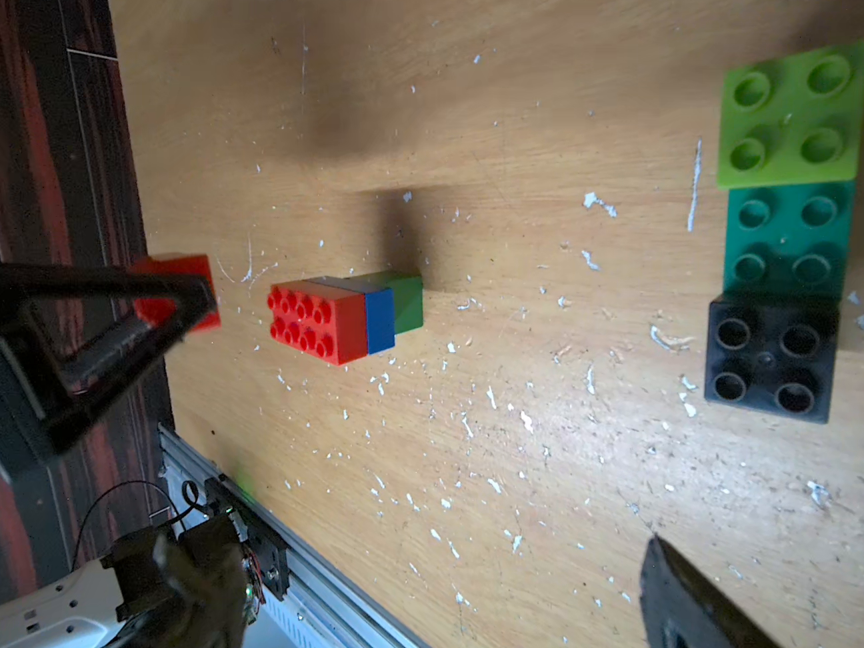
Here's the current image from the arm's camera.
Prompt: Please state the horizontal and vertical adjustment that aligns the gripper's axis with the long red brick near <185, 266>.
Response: Left 4.6 inches, up 0.5 inches

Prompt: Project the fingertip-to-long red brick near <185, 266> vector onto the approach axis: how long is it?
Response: 5.1 inches

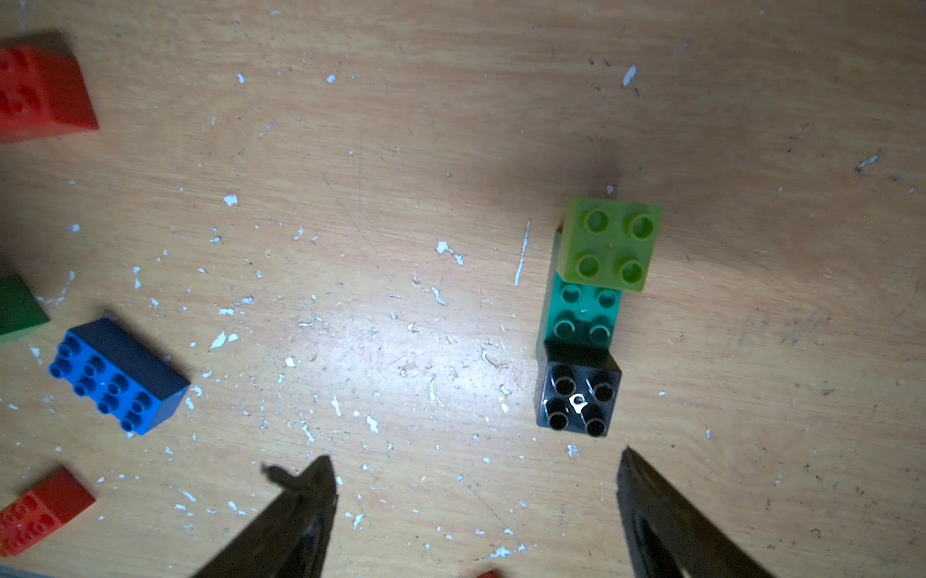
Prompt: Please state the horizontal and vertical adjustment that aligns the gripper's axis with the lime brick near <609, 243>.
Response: Right 2.1 inches, up 1.8 inches

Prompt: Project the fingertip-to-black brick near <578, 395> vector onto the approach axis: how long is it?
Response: 1.7 inches

